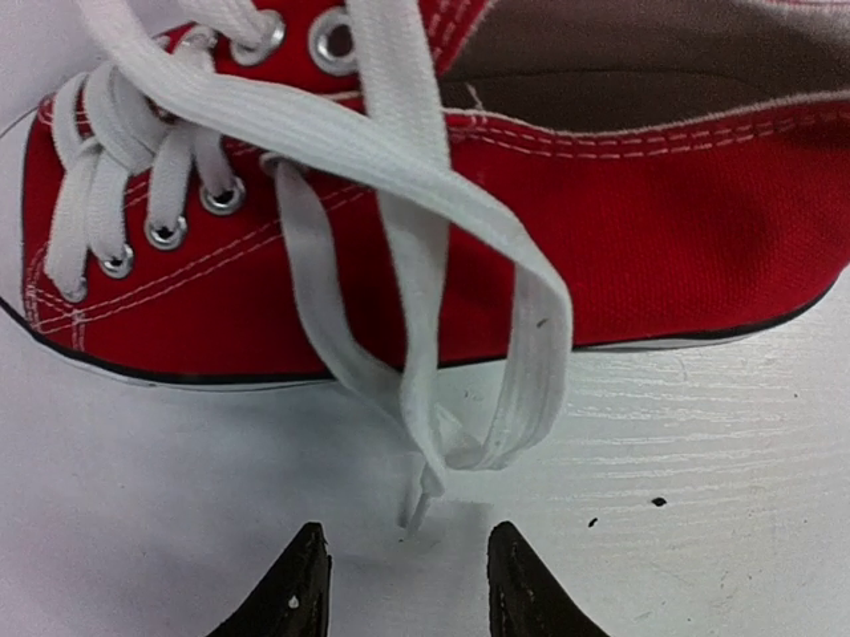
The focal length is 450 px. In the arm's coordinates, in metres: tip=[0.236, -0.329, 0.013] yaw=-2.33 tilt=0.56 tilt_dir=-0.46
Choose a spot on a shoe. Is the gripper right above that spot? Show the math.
Shoe: pixel (190, 248)
Where the gripper would land: (425, 516)
Gap right in the image ~ -0.044 m
Gap up in the image ~ 0.065 m
Image right, in the arm's axes = (cos(yaw), sin(yaw)) = (cos(-2.33), sin(-2.33)) = (-0.688, -0.725)
Image up, in the arm's axes = (-sin(yaw), cos(yaw)) = (0.725, -0.688)
Move = gap right * image right + gap up * image up = -0.044 * (-0.688, -0.725) + 0.065 * (0.725, -0.688) = (0.077, -0.013) m
Target = tip + move = (0.236, -0.329) + (0.077, -0.013) = (0.313, -0.342) m
Distance to move = sqrt(0.077**2 + (-0.013)**2) = 0.078 m
Lined up (within 0.02 m)? 0.078 >= 0.02, so no
